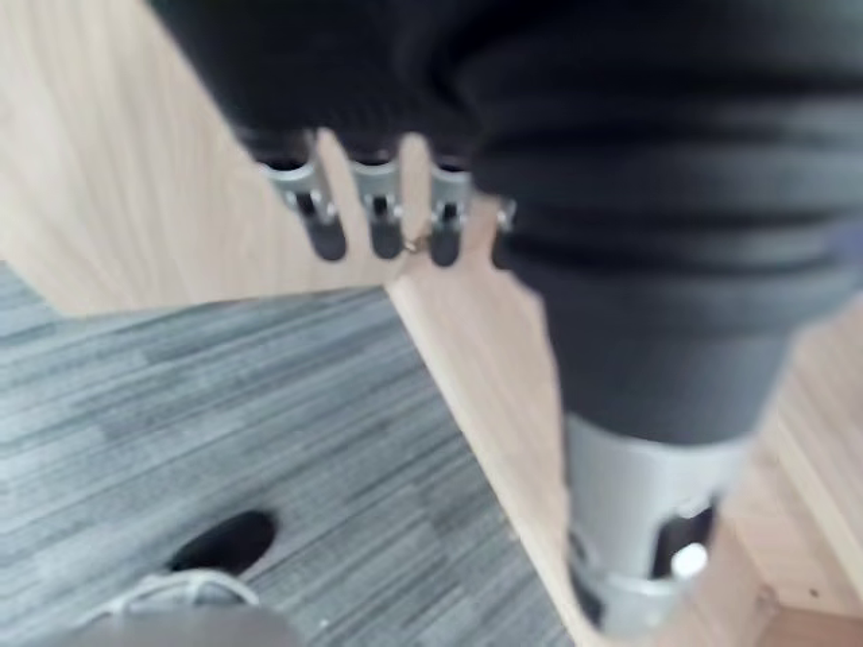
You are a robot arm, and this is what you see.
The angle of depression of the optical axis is 61°.
